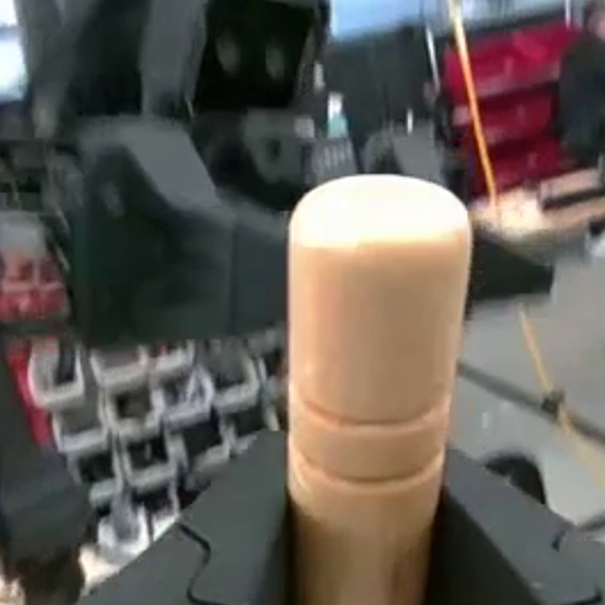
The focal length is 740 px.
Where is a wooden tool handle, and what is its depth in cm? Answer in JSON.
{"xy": [381, 225], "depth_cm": 6.9}
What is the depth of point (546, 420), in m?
2.786
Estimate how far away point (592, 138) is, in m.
3.458
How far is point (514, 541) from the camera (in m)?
0.070
